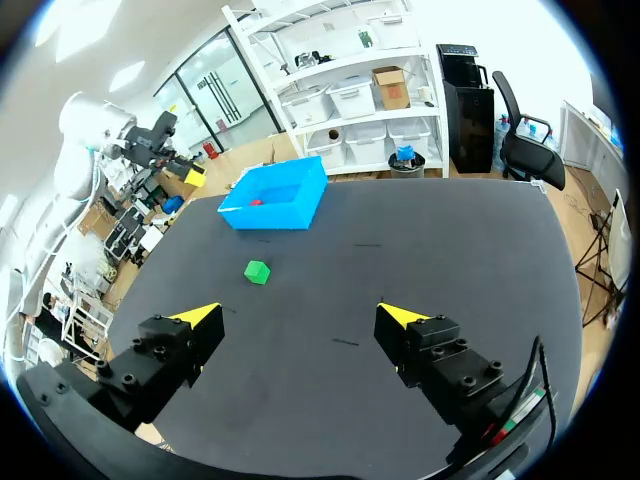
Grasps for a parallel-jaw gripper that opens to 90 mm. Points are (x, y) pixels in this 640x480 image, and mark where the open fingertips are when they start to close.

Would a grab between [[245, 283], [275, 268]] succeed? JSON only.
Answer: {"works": true}

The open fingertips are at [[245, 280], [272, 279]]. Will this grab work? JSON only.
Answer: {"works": true}

